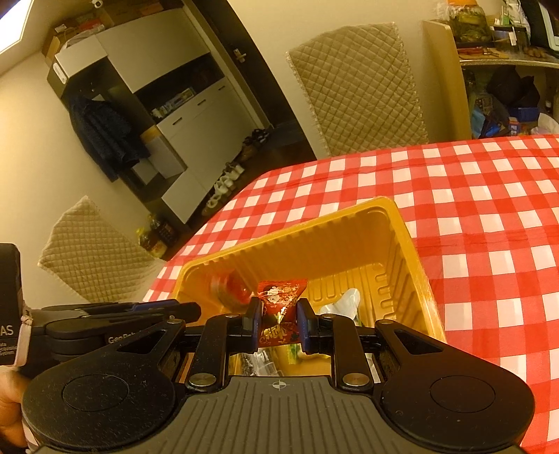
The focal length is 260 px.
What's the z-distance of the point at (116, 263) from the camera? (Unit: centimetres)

Approx. 112.2 centimetres.

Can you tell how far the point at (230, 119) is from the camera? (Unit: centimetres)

Approx. 257.8 centimetres.

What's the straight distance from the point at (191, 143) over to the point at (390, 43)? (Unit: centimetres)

Approx. 193.2 centimetres.

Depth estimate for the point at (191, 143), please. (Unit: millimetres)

Approx. 2156 millimetres.

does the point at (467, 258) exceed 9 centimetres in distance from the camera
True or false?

True.

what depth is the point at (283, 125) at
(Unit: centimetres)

Approx. 293.8 centimetres.

